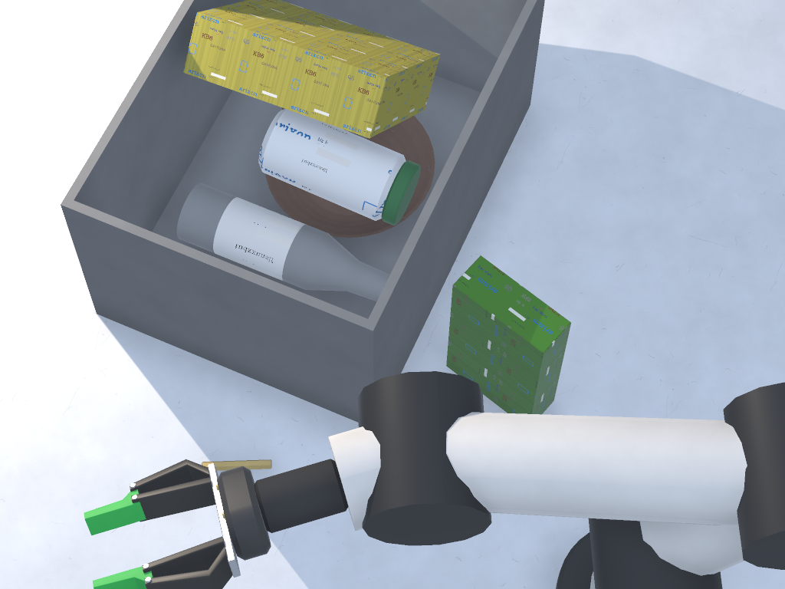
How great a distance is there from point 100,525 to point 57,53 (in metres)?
0.622

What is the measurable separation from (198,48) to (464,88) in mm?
344

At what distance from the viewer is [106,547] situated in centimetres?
164.7

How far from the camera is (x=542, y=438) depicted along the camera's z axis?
1388mm

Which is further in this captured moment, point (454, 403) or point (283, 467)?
point (283, 467)

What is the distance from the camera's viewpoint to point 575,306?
176.0cm

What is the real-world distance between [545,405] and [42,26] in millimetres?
685

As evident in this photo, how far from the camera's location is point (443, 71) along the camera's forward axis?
6.114ft

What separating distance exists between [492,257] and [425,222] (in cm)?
24.5

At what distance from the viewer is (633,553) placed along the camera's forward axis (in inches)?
56.20

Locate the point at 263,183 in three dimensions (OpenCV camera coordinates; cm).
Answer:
(-13.2, -11.3, 181.7)

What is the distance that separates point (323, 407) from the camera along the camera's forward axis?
1.709 metres

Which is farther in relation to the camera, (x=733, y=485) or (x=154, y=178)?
(x=154, y=178)

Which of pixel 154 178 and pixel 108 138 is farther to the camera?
pixel 154 178

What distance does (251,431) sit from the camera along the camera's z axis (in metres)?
1.699

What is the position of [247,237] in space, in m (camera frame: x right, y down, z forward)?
(-0.141, -0.055, 1.725)

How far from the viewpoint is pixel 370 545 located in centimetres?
164.9
